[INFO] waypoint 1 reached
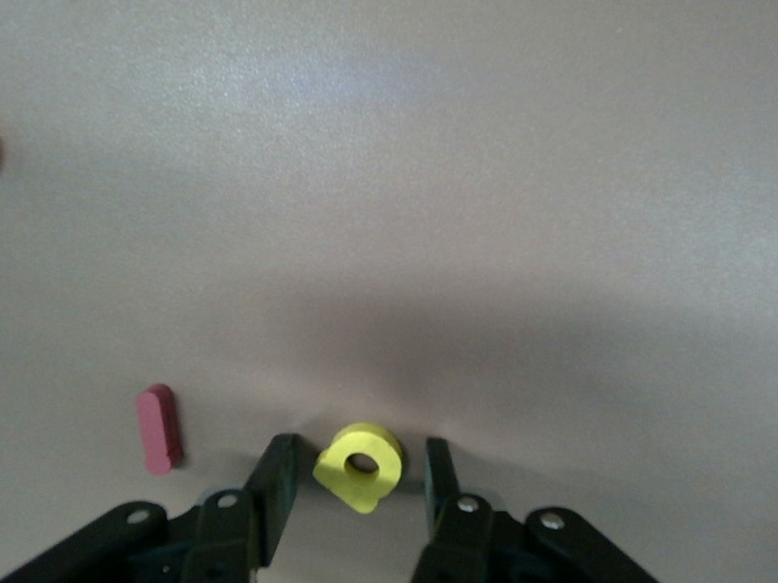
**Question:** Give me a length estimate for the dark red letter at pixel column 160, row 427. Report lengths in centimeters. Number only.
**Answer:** 2.9

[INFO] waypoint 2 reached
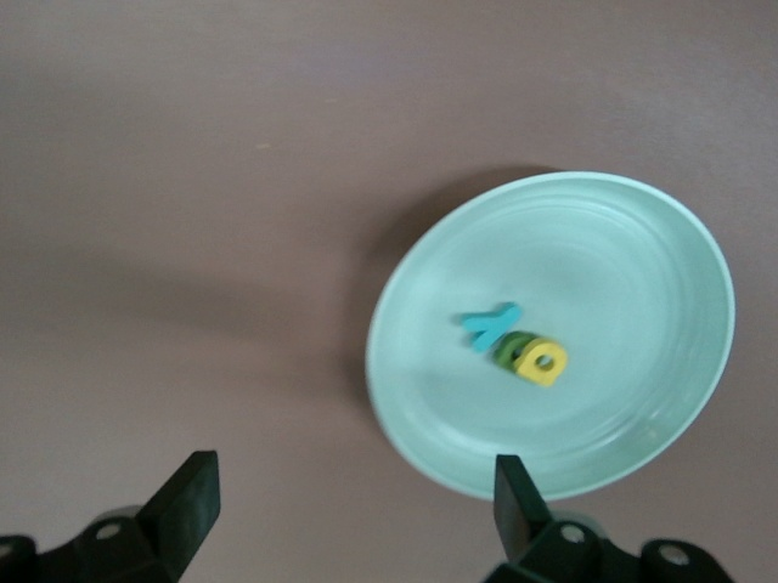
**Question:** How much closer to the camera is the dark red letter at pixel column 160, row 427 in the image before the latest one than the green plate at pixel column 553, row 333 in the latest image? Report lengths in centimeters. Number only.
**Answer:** 12.4

